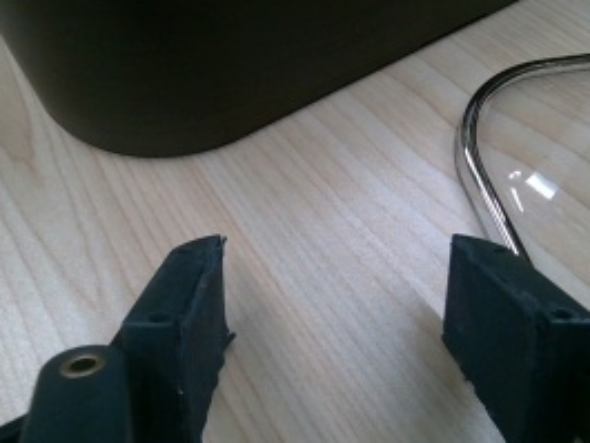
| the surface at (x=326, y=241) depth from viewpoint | 12.0 centimeters |
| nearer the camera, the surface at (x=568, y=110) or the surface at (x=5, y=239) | the surface at (x=5, y=239) |
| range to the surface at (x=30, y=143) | 13.8 centimeters |
